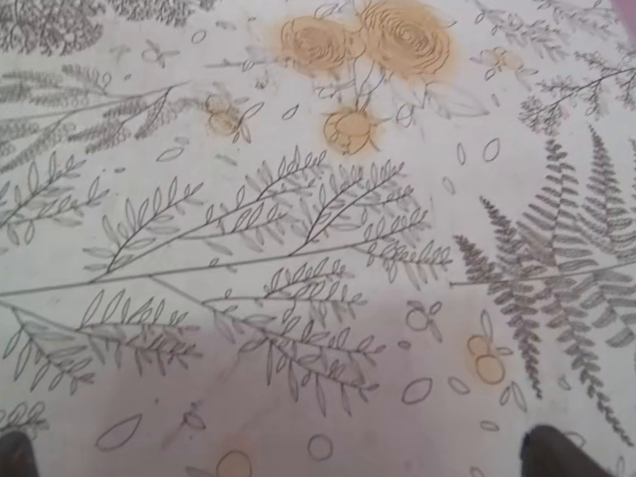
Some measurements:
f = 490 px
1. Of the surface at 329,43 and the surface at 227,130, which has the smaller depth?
the surface at 227,130
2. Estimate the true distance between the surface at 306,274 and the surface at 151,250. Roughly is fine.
roughly 5 cm
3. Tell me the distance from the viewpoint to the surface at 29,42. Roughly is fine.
roughly 16 cm
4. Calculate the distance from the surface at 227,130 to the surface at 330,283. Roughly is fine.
roughly 6 cm
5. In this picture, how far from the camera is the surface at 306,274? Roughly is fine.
roughly 15 cm
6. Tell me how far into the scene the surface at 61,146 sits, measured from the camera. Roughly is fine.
roughly 15 cm
